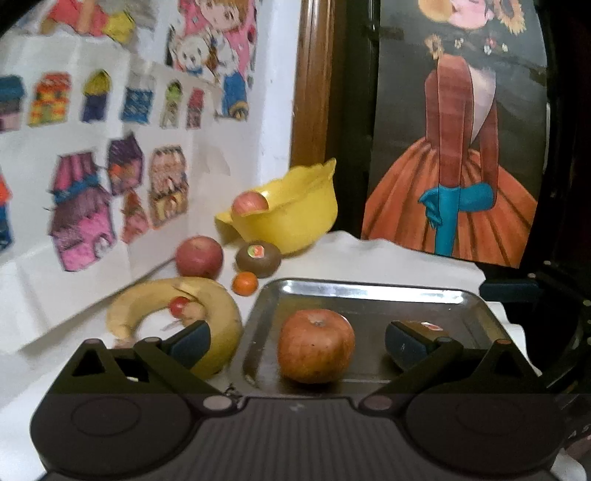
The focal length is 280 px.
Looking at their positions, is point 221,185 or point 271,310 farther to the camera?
point 221,185

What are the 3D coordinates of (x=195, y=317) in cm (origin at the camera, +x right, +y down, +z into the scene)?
(-10.4, 6.3, 26.1)

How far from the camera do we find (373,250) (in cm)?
52.9

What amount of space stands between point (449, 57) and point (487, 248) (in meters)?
0.618

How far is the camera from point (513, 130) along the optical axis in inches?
22.98

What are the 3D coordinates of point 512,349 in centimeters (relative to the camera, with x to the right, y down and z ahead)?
(7.6, 3.3, 7.0)

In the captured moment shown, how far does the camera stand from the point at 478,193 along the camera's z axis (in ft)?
2.268

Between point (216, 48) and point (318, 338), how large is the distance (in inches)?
17.45

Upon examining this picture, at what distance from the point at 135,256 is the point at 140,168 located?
4.09 inches

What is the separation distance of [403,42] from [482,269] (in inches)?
30.23

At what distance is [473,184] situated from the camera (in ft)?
2.253

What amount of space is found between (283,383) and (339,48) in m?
0.725

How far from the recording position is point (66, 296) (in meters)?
0.188

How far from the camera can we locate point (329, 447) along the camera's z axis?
0.145 feet

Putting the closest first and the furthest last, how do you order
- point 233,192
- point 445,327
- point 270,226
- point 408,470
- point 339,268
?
point 408,470, point 445,327, point 270,226, point 339,268, point 233,192

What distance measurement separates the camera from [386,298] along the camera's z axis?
1.154 feet

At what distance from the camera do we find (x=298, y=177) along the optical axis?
1.745 ft

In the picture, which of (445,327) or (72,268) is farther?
(445,327)

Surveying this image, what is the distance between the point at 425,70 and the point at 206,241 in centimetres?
76.0

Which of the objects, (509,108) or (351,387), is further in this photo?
(509,108)

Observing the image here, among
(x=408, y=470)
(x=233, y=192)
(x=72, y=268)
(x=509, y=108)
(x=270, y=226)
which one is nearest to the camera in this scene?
(x=408, y=470)

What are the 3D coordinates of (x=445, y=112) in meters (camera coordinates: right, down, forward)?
(0.432, -0.419, 0.635)

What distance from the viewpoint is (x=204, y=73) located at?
1.083 feet
